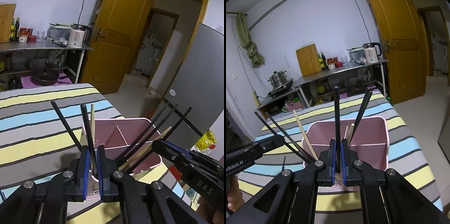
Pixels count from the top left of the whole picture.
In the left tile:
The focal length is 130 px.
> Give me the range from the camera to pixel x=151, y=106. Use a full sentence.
The range from the camera to pixel x=151, y=106 is 2343mm.
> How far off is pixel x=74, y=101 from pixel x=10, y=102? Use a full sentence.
The estimated distance from pixel x=74, y=101 to pixel x=10, y=102 is 236mm.
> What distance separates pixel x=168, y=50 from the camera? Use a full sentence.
Pixel x=168, y=50 sits 2393mm from the camera.
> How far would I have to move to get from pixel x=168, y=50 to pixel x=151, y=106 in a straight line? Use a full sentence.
Between pixel x=168, y=50 and pixel x=151, y=106, the distance is 1344mm.
